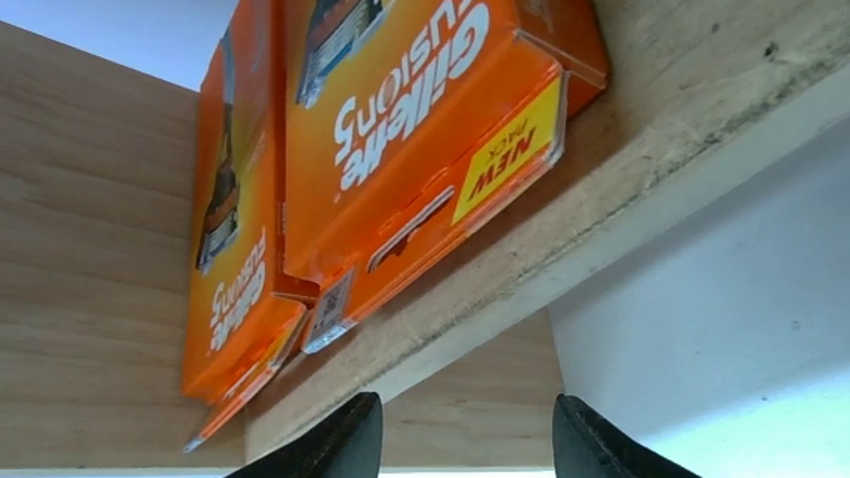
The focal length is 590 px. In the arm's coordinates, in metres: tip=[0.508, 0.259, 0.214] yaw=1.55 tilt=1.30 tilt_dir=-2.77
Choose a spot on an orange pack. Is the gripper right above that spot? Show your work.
Orange pack: pixel (436, 83)
Where the gripper would land: (814, 428)
Gap right in the picture: about 0.034 m (measured parallel to the ground, though from here the point appears left of the landing spot)
Gap up in the picture: about 0.059 m
Picture right, in the arm's axes = (cos(yaw), sin(yaw)) = (cos(1.55), sin(1.55)) = (0.021, 1.000)
Picture up, in the arm's axes = (-sin(yaw), cos(yaw)) = (-1.000, 0.021)
Move = gap right * picture right + gap up * picture up = 0.034 * (0.021, 1.000) + 0.059 * (-1.000, 0.021) = (-0.058, 0.035) m
Target = tip + move = (0.508, 0.259) + (-0.058, 0.035) = (0.450, 0.294) m
Length of the move = sqrt((-0.058)^2 + 0.035^2) = 0.068 m
Lined up (within 0.02 m)? 0.068 >= 0.02, so no
